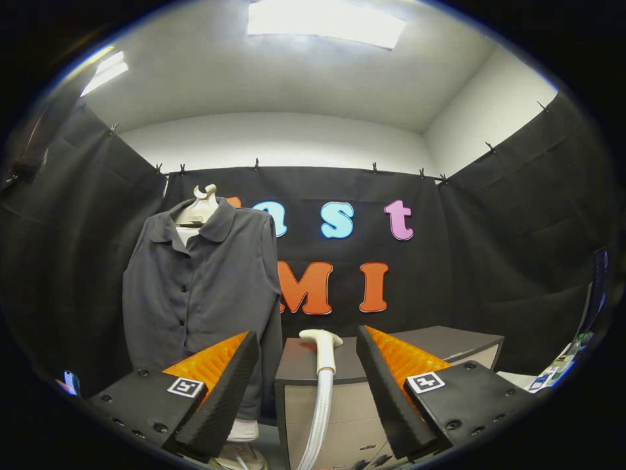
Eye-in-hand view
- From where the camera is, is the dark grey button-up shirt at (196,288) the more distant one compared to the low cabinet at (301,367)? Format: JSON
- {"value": true}
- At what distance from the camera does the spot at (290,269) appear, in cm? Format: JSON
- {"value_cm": 116.4}
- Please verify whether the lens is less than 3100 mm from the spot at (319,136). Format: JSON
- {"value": true}
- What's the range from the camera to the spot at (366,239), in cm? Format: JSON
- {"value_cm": 125.1}
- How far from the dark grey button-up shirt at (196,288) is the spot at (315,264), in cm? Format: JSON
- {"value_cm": 78.1}
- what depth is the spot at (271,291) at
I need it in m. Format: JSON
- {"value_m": 0.468}
